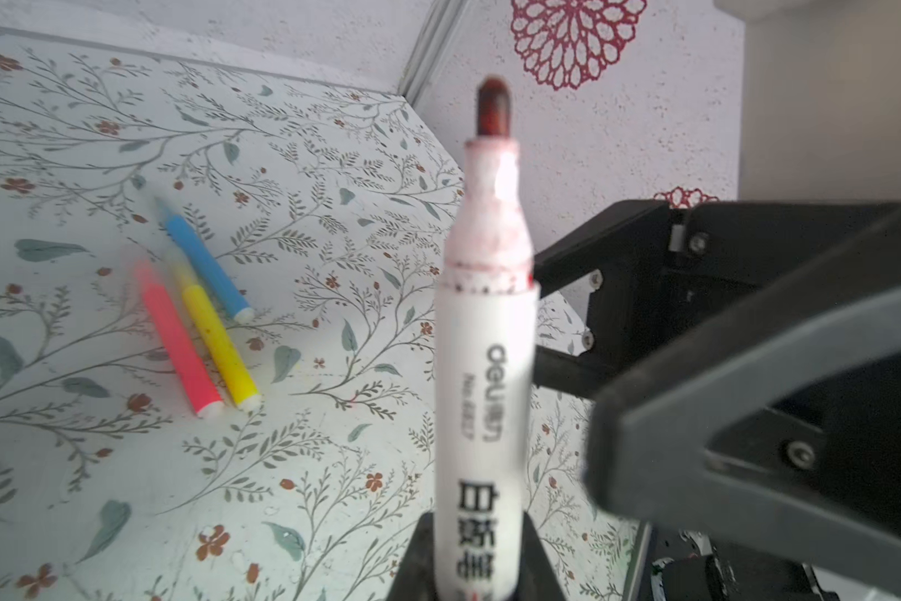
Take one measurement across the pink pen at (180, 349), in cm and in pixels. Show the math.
Actual size ≈ 12.7 cm
Edge pixels: (136, 261), (213, 415)
Size in pixels = √((213 − 136)² + (415 − 261)²) = 172 px
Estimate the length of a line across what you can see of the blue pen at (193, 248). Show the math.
Actual size ≈ 12.9 cm
Edge pixels: (155, 196), (248, 322)
Size in pixels = √((248 − 155)² + (322 − 196)²) = 157 px
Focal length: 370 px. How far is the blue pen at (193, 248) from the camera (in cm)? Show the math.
Distance from the camera = focal length × actual size ÷ size in pixels = 370 × 12.9 ÷ 157 = 30.4 cm
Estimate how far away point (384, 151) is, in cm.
55.3
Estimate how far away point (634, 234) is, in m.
0.12
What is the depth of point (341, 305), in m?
0.36
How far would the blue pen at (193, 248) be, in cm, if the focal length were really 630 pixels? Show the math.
Distance from the camera = focal length × actual size ÷ size in pixels = 630 × 12.9 ÷ 157 = 51.8 cm
